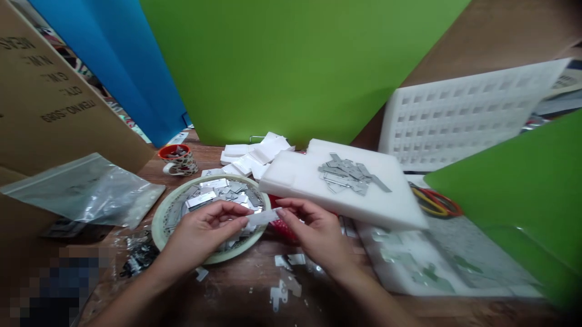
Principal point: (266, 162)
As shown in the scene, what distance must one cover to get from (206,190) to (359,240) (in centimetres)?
41.2

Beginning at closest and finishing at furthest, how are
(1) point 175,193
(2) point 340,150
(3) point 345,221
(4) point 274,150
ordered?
(1) point 175,193 → (3) point 345,221 → (2) point 340,150 → (4) point 274,150

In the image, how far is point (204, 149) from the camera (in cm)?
58.5

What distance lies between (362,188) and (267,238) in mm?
275

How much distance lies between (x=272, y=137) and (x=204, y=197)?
1.121 ft

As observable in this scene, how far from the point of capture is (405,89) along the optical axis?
370mm

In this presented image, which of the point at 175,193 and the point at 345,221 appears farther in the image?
the point at 345,221

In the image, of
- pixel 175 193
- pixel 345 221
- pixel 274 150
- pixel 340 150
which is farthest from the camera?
pixel 274 150

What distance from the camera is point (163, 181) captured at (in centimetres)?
46.1

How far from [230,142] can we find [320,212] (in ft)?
1.555

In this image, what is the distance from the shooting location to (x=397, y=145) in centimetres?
45.2

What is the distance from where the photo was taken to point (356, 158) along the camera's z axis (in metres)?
0.411

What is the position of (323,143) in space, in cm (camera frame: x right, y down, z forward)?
(18.6, -8.0, 46.6)

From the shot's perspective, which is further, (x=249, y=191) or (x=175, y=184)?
(x=175, y=184)

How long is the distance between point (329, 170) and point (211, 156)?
42.2cm

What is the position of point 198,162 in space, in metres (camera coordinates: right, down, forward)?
(-0.255, 0.003, 0.531)

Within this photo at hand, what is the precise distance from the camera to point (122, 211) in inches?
13.55

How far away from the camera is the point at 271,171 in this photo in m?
0.331

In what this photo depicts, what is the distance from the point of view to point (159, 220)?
0.286 meters

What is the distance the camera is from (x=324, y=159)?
0.390 meters

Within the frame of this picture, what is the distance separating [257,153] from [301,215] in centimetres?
31.4

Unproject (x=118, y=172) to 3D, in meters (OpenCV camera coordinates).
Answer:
(-0.379, 0.035, 0.365)
